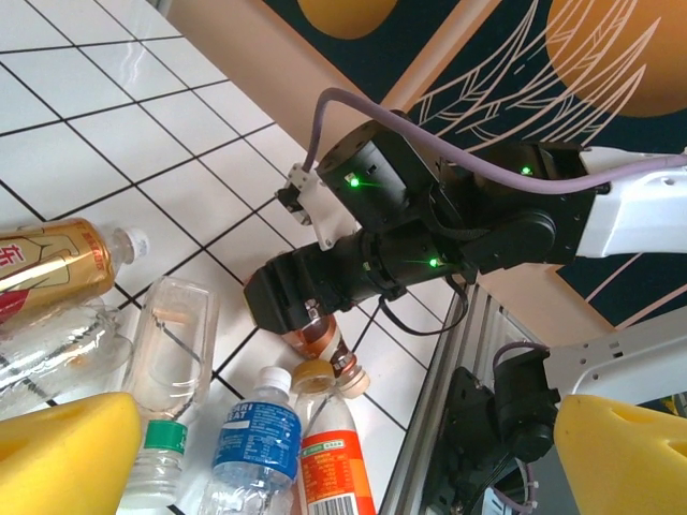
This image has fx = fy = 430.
Along where the gripper points, the separation between its tips and the blue-labelled bottle at pixel [259, 445] is 14.3 centimetres.
In this image, the blue-labelled bottle at pixel [259, 445] sits on the gripper's left.
Relative to the gripper's fingertips, the orange-labelled bottle at pixel [333, 474] is positioned 0.9 centimetres left, 22.2 centimetres down and 15.0 centimetres forward.
The distance from the fingertips to the brown-label bottle at pixel [56, 263] is 28.4 centimetres.
